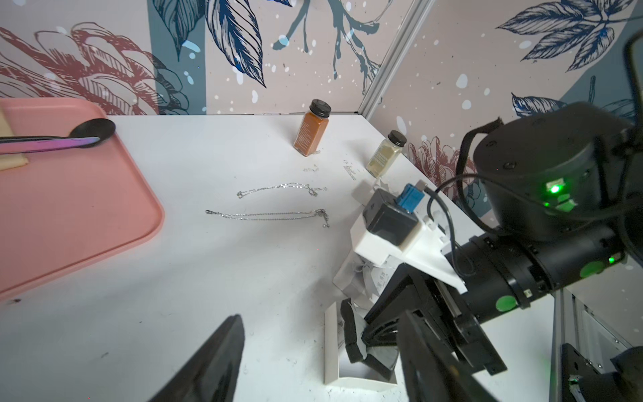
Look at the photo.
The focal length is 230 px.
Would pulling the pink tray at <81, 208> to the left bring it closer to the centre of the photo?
No
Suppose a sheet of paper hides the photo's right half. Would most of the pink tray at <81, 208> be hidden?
No
